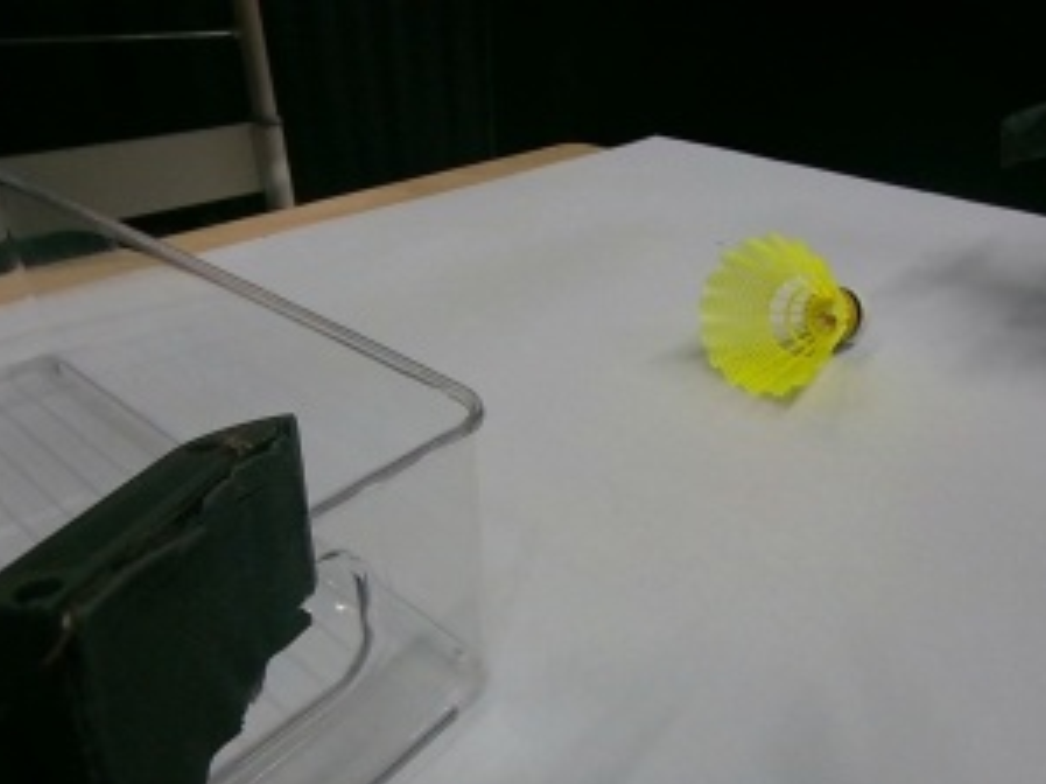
the yellow plastic shuttlecock span across (millimeters): 63
camera range to the yellow plastic shuttlecock (millimeters): 323
